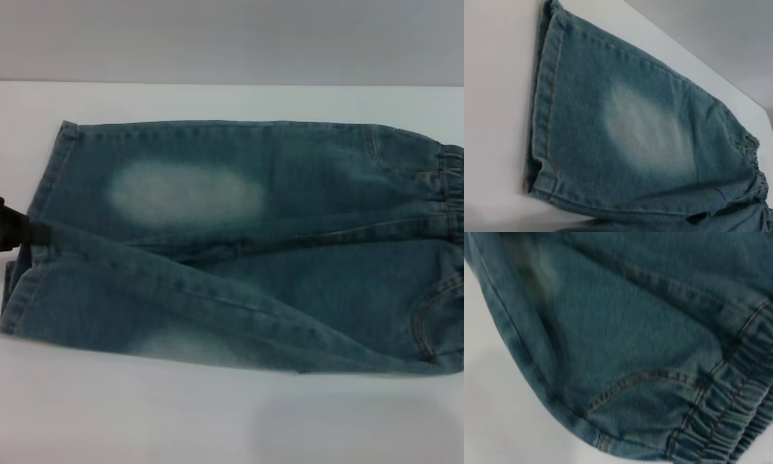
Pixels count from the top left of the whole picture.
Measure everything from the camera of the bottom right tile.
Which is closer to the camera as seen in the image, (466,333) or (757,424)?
(757,424)

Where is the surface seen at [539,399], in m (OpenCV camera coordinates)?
(-0.085, 0.054, 0.307)

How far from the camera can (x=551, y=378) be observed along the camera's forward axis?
1.016 ft

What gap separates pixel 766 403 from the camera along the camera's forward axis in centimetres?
24.7

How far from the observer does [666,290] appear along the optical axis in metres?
0.29

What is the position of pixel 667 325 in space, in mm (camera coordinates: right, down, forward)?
(45, -23, 285)

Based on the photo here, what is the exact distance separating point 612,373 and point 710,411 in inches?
3.89

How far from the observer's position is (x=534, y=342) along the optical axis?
0.32m

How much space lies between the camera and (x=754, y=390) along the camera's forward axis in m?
0.25

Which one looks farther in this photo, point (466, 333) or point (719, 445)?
point (466, 333)

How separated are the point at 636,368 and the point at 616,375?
21 millimetres

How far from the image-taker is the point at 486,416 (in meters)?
0.33

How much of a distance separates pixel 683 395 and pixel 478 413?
0.23 metres

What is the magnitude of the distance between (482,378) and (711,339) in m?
0.26

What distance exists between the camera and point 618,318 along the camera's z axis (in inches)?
11.81

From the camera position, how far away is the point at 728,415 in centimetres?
25.2
